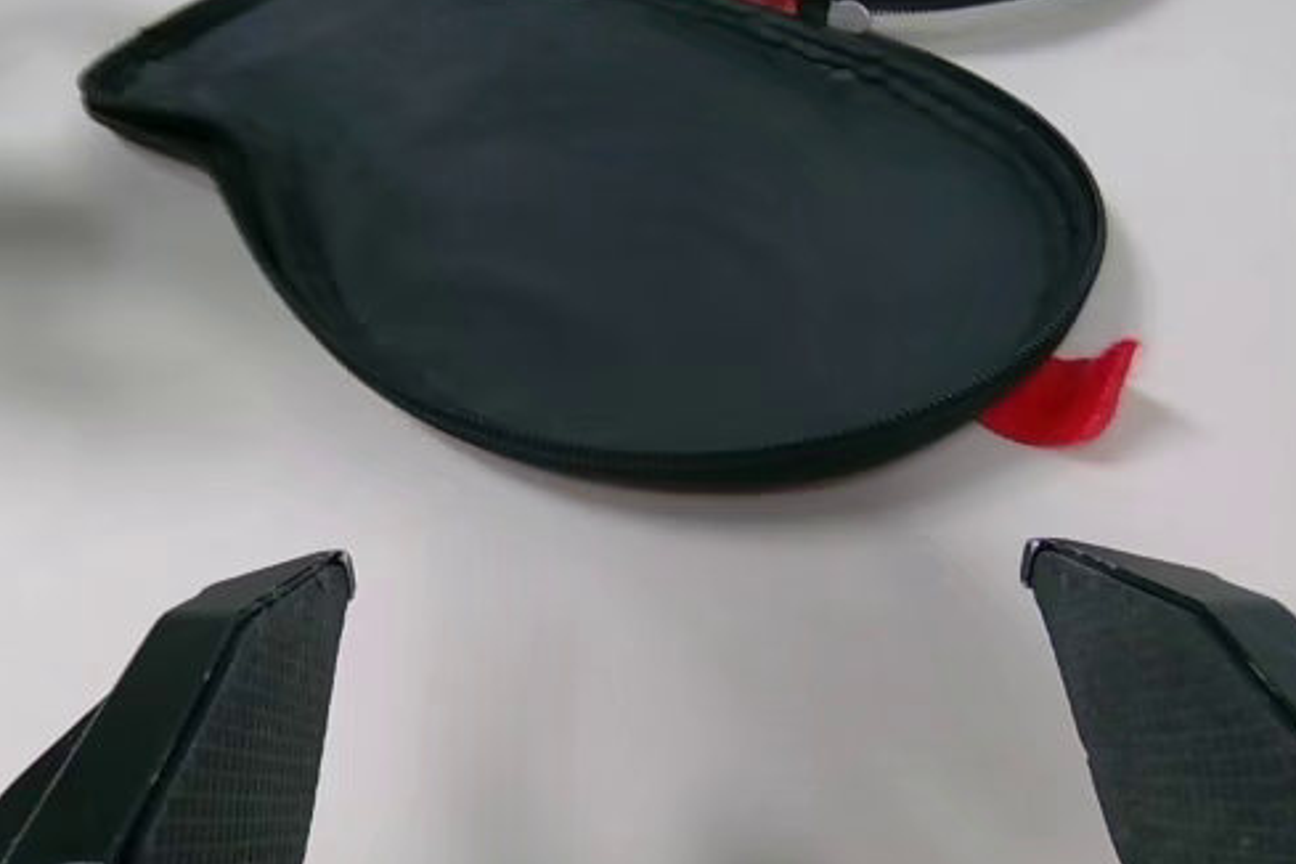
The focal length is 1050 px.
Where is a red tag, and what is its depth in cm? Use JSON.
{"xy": [1061, 396], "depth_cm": 20.7}
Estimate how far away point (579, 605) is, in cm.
18.5
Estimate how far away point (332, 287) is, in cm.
23.4
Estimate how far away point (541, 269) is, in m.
0.231
